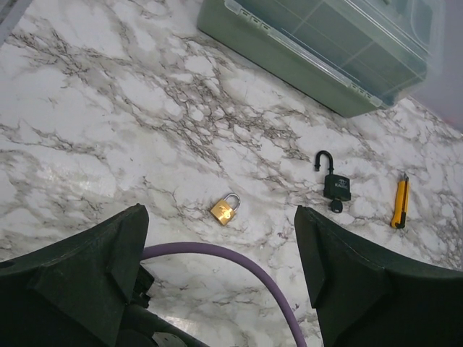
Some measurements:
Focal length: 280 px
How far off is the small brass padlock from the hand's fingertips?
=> 33.5cm
